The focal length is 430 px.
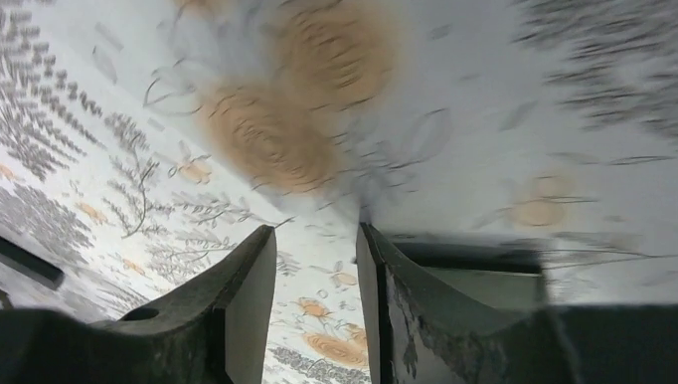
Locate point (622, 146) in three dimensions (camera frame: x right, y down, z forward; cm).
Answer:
(6.0, -1.0, 9.3)

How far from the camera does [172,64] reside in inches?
4.69

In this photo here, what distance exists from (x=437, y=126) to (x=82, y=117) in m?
0.134

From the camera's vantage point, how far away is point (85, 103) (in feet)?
0.494

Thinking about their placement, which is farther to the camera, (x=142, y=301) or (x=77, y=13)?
(x=142, y=301)

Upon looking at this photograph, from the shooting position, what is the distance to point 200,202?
177mm

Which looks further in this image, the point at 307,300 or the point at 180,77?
the point at 307,300

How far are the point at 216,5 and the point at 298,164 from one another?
2.10 inches

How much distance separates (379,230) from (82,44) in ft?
0.364

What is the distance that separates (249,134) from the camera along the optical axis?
0.433ft

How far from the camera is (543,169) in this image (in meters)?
0.105

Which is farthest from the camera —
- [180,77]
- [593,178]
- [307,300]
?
[307,300]

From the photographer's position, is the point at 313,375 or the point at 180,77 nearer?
the point at 180,77

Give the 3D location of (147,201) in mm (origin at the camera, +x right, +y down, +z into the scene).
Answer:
(-89, 4, 195)

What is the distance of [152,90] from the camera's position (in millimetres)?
131

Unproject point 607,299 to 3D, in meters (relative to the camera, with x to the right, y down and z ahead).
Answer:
(0.082, 0.033, 0.134)

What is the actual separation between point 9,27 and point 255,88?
0.291ft

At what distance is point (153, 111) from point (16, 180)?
157 millimetres

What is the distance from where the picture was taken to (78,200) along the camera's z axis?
0.738ft

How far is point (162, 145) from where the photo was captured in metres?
0.154

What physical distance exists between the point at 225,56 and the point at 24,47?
8.1 cm

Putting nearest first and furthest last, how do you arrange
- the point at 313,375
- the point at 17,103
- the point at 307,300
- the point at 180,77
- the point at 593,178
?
the point at 593,178, the point at 180,77, the point at 17,103, the point at 307,300, the point at 313,375

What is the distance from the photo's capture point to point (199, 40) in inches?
4.29
